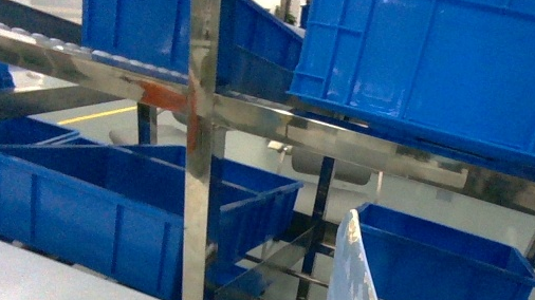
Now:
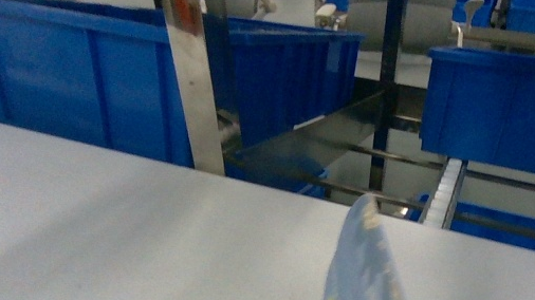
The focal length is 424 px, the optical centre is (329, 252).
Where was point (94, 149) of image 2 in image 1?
[111, 281]
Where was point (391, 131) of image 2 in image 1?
[317, 255]
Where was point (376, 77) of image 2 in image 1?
[310, 213]
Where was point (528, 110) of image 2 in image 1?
[405, 268]
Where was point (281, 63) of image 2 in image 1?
[241, 217]
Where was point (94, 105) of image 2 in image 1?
[109, 243]
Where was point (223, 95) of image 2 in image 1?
[208, 265]
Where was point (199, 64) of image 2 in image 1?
[198, 250]
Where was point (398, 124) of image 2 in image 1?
[322, 249]
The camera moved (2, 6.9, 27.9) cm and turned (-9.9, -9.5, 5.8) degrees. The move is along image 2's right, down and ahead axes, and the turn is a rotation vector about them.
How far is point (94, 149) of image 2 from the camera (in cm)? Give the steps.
Match in image 1: (111, 281)
Lens distortion: small
Corrected for the turn = (111, 281) rotated by (9.9, 9.5, -5.8) degrees = (194, 225)
Parallax in x = 194 - 94 = 100 px
Pixels from centre = 194 - 329 = -135 px
Depth = (focal length * move right - pixels from centre * move ahead) / parallax = (424 * 2 - (-135) * 27.9) / 100 = (848 - (-3766.5)) / 100 = 4614.5 / 100 = 46.1 cm
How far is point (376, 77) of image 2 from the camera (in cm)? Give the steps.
Match in image 1: (310, 213)
Lens distortion: small
Corrected for the turn = (310, 213) rotated by (9.9, 9.5, -5.8) degrees = (373, 135)
Parallax in y = 135 - 77 = 58 px
Pixels from centre = 135 - 252 = -117 px
Depth = (focal length * move down - pixels from centre * move ahead) / parallax = (424 * 6.9 - (-117) * 27.9) / 58 = (2925.6 - (-3264.3)) / 58 = 6189.9 / 58 = 106.7 cm
